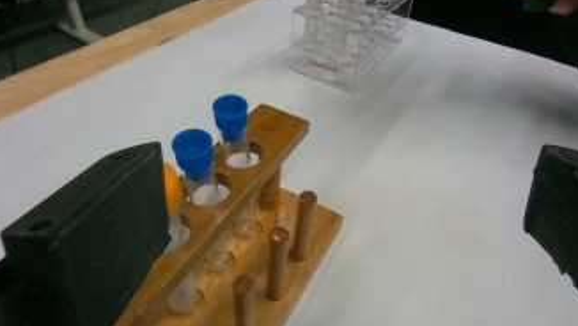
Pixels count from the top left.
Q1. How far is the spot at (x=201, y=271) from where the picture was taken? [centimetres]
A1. That's 23.6 centimetres.

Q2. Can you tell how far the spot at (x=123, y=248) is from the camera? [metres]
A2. 0.076 metres or so.

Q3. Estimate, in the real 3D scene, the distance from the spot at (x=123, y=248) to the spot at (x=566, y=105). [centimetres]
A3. About 49.0 centimetres.

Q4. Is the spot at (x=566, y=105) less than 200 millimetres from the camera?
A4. No

